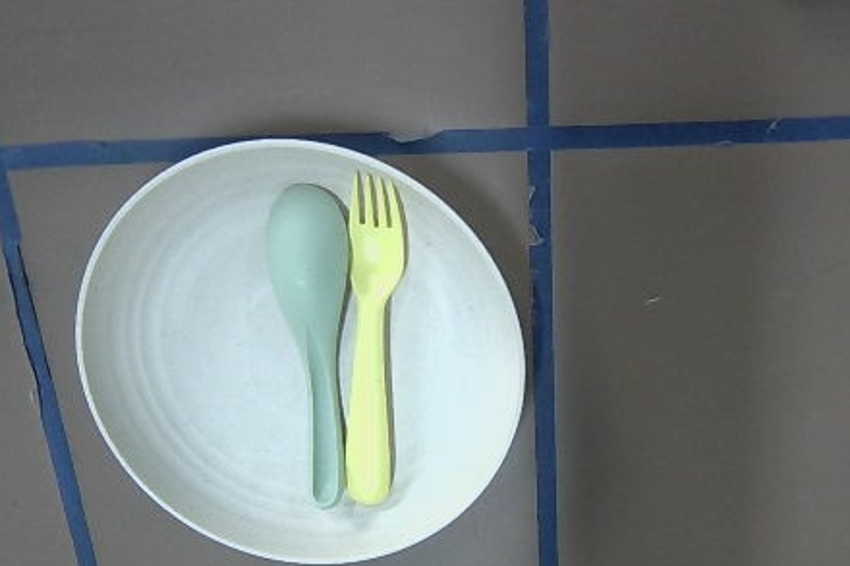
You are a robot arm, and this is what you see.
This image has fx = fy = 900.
Prompt: Let's figure out how wide the plate at (x=192, y=371) is.
Response: 7.7 inches

Prompt: Please estimate how far the plate at (x=192, y=371) lies from the fork at (x=375, y=213).
Response: 4.8 inches

